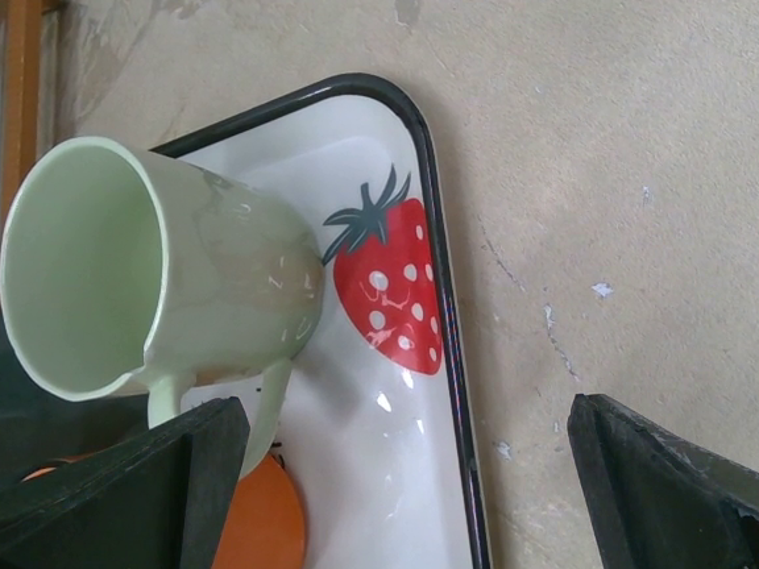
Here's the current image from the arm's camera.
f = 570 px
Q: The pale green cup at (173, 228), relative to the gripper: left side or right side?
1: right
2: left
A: 2
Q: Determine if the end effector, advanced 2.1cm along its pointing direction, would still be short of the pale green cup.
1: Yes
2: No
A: 1
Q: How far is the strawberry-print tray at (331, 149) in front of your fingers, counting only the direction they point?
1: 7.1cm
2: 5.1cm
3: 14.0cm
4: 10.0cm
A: 3
